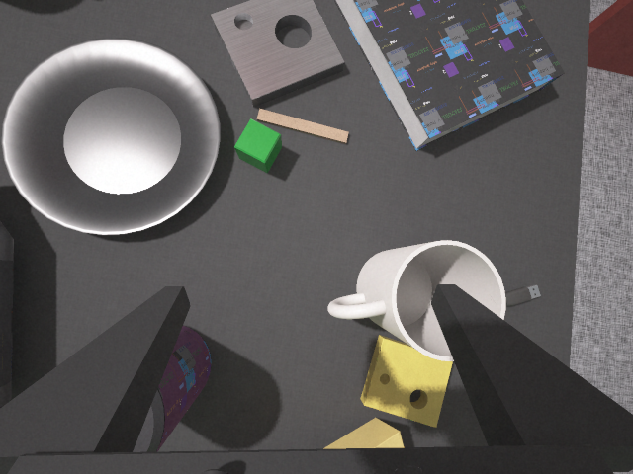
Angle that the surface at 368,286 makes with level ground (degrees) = 90
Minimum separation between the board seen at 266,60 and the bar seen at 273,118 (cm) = 0.6
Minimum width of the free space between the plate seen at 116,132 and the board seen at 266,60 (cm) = 3.4
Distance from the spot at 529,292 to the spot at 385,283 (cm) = 19.3
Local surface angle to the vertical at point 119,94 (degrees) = 90
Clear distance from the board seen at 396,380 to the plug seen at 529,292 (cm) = 8.1
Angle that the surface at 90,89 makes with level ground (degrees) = 22
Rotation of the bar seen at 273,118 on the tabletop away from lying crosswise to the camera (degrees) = 13
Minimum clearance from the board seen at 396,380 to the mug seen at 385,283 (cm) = 0.8
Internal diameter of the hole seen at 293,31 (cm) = 3.8
